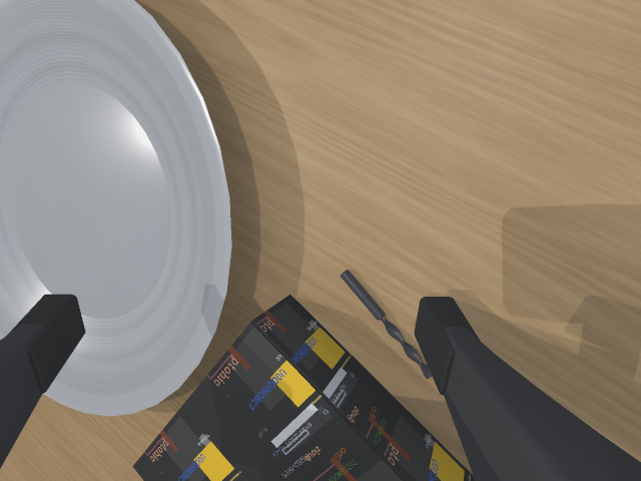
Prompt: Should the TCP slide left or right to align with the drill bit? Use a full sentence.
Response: The drill bit is positioned to the gripper's right.

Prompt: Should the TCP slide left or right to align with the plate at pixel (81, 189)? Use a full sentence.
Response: The plate is positioned to the gripper's left.

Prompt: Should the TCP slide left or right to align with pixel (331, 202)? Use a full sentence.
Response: Pixel (331, 202) is positioned to the gripper's right.

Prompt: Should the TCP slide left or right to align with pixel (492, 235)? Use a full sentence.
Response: Pixel (492, 235) is positioned to the gripper's right.

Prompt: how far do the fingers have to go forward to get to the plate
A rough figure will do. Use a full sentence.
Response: The forward offset of the plate from the gripper's fingertips along the tool axis is 13 centimetres.

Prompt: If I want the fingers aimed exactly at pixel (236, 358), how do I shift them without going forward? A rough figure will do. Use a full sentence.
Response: For a straight-on approach to pixel (236, 358), shift the end effector 1 centimetre left and 4 centimetres down.

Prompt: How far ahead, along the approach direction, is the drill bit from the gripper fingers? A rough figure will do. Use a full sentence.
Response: Measured along the approach axis, the fingertips are short of the drill bit by 4 centimetres.

